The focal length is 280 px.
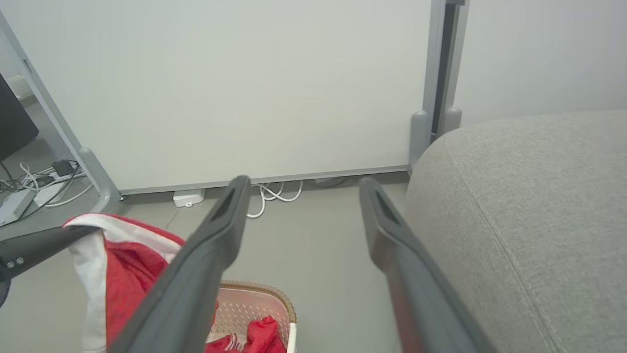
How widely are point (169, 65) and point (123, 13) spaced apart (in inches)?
5.30

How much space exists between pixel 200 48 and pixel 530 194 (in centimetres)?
65.5

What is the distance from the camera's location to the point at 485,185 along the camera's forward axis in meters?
0.30

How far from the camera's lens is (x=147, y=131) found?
0.74 m

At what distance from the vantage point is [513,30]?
1.866ft

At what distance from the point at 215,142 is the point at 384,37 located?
1.644 ft

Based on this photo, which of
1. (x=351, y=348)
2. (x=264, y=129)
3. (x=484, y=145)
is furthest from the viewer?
(x=264, y=129)

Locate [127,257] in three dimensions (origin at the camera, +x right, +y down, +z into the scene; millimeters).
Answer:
(-176, 77, 253)

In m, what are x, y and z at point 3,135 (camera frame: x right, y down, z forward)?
(-1.761, -0.232, 1.433)

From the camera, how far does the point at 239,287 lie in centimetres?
45.0

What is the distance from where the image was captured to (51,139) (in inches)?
61.73

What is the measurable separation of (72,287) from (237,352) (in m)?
0.57

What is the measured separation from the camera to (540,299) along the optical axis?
0.652 feet

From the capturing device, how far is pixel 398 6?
552 mm

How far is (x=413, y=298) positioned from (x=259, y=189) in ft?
2.83

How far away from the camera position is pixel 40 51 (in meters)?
0.61

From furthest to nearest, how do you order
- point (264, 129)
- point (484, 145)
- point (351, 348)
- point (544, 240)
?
point (264, 129)
point (351, 348)
point (484, 145)
point (544, 240)

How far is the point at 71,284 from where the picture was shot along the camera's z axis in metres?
0.68

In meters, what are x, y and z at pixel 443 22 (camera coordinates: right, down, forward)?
(0.273, -0.323, 0.570)

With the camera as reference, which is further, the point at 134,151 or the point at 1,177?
the point at 1,177

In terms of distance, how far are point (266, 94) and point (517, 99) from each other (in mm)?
609

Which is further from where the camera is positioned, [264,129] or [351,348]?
[264,129]

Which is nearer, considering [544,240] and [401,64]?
[544,240]
